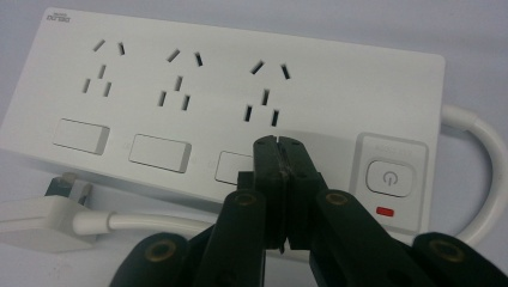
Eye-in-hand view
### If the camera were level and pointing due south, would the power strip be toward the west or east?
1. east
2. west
1

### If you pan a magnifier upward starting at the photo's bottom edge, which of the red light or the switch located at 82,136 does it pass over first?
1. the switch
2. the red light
2

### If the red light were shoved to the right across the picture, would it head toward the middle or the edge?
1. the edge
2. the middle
1

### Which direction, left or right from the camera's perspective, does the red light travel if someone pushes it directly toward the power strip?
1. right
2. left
2

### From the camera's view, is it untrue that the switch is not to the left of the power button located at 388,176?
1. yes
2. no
1

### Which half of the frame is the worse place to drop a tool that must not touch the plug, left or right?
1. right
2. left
2

